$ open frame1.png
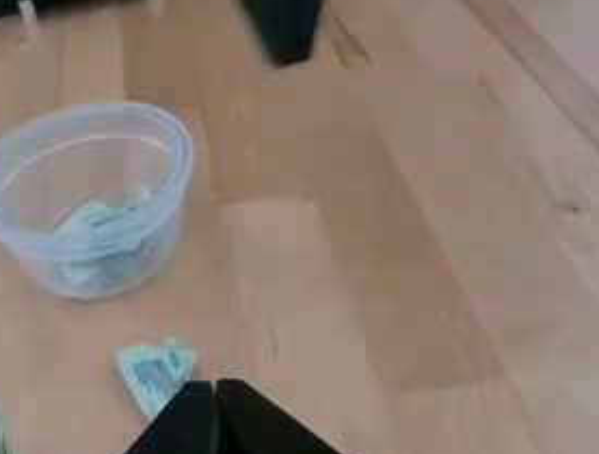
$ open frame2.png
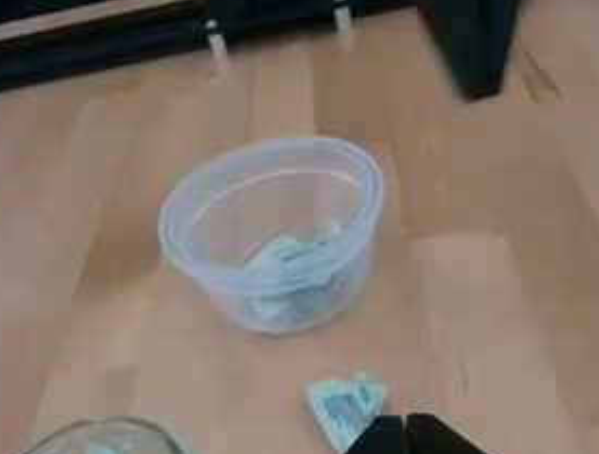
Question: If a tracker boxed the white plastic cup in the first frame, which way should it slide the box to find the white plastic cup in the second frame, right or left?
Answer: right

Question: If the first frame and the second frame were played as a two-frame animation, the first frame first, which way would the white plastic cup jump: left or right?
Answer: right

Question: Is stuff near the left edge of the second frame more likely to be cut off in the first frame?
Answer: yes

